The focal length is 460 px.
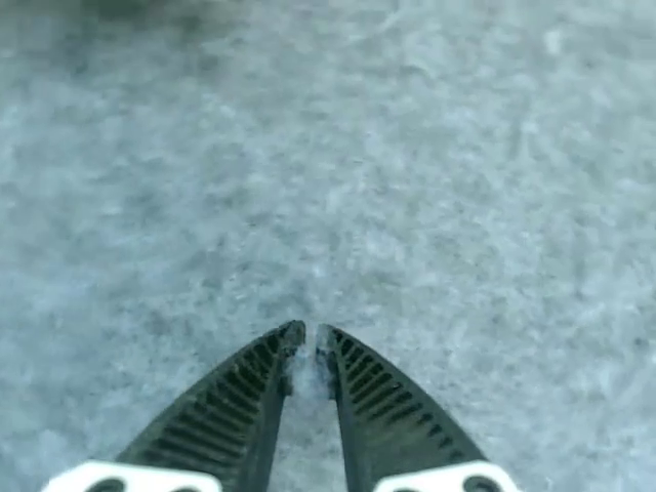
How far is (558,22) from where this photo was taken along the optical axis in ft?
0.50

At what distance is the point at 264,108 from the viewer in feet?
0.48

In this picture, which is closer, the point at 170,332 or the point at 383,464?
the point at 383,464

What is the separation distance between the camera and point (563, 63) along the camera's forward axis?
5.92 inches

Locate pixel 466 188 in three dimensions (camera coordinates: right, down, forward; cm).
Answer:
(3.9, -1.8, 14.4)

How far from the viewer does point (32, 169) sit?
0.14 metres

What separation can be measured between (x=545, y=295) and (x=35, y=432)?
0.15 meters

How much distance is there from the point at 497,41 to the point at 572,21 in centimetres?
2.6

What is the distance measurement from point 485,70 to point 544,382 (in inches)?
3.88

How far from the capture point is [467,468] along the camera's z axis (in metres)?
0.07

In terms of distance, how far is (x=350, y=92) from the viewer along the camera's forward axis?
148mm

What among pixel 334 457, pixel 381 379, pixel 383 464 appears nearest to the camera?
pixel 383 464

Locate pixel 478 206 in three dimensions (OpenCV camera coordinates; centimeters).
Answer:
(4.3, -1.2, 14.3)

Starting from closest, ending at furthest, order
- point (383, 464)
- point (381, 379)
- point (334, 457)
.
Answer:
point (383, 464) → point (381, 379) → point (334, 457)

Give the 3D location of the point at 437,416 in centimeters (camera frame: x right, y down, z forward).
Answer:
(1.9, 3.3, 9.0)

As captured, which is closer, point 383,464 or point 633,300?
point 383,464

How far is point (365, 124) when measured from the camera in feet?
0.48

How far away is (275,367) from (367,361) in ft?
0.07

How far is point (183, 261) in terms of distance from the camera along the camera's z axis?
0.14m

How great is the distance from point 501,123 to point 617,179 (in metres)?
0.04

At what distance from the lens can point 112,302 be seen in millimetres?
138

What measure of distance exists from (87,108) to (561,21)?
15.6cm

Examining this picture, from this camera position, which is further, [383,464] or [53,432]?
[53,432]
